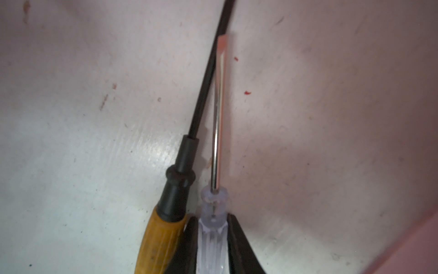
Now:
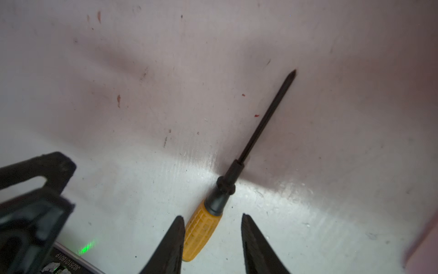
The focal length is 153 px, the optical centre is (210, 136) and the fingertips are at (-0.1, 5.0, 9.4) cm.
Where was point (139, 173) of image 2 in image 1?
[51, 143]
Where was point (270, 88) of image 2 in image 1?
[273, 58]
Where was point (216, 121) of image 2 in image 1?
[189, 88]
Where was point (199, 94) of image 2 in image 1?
[172, 39]
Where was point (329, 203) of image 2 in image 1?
[303, 218]
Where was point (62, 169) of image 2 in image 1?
out of view
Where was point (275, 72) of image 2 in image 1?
[285, 37]
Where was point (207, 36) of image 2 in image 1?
out of view
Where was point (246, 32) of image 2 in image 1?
out of view
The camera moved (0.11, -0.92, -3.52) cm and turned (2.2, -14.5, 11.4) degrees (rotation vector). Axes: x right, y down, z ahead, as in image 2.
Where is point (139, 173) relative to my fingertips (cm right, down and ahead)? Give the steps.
Match in image 1: (51, 143)
Lens distortion: small
Corrected for the turn = (51, 143) rotated by (-2.2, 14.5, -11.4) degrees = (119, 169)
Shift in x = 119 − 139 = -20 px
Pixels from centre = 119 − 210 = -91 px
Depth = (focal length × move right − pixels from centre × move ahead) / shift = (153 × 0.11 − (-91) × (-3.52)) / (-20) = (16.83 − 320.32) / (-20) = -303.49 / (-20) = 15.2 cm
Right of the camera ≈ -7.0 cm
Down from the camera ≈ 3.4 cm
Offset = (right, down, depth) − fingertips = (-7.0, 3.4, 15.2) − (-0.1, 5.0, 9.4) = (-6.9, -1.6, 5.8) cm
Between the fingers? no
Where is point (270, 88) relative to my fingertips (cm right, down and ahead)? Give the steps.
Match in image 1: (273, 58)
Lens distortion: small
Corrected for the turn = (273, 58) rotated by (-2.2, 14.5, -11.4) degrees = (303, 39)
Shift in y = 39 − 88 = -49 px
Pixels from centre = 39 − 136 = -97 px
Depth = (focal length × move down − pixels from centre × move ahead) / shift = (153 × (-0.92) − (-97) × (-3.52)) / (-49) = (-140.76 − 341.44) / (-49) = -482.2 / (-49) = 9.8 cm
Right of the camera ≈ 3.8 cm
Down from the camera ≈ -2.9 cm
Offset = (right, down, depth) − fingertips = (3.8, -2.9, 9.8) − (-0.1, 5.0, 9.4) = (3.9, -7.9, 0.4) cm
Between the fingers? no
